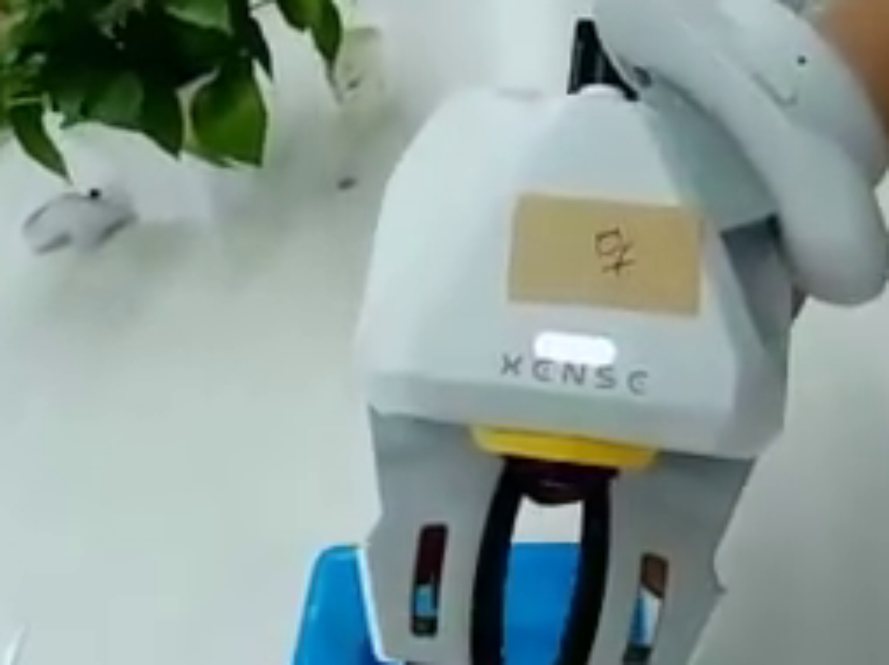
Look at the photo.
Report the longest visible dimension of the small tan label. Answer in centimeters. ~2.5 cm
